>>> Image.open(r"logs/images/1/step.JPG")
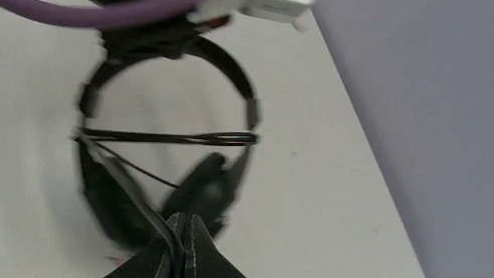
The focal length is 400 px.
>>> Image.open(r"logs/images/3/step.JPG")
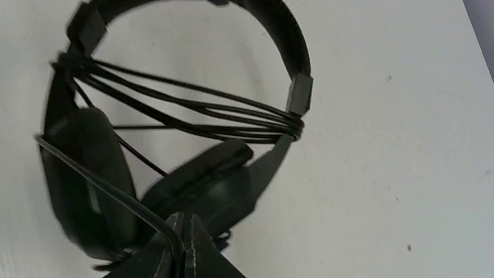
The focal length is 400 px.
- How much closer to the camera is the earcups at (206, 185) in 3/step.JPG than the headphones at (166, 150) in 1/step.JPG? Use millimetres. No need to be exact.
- 285 mm.
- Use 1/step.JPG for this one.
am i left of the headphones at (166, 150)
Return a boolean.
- False
